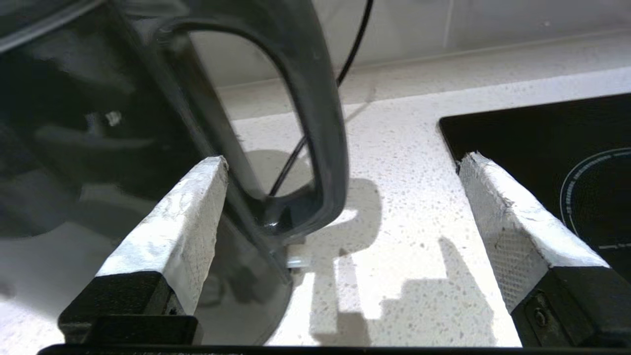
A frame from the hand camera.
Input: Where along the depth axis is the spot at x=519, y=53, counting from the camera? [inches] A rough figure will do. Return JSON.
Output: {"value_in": 14}
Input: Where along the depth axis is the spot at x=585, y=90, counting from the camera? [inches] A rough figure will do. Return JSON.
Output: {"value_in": 14}
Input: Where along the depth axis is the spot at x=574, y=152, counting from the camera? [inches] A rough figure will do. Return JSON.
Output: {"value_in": 12}
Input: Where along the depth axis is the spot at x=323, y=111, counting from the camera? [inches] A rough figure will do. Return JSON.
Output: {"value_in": 5}
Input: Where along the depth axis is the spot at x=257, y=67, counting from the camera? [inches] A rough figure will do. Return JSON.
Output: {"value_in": 14}
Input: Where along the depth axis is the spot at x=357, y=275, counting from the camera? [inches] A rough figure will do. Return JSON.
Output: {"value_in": 10}
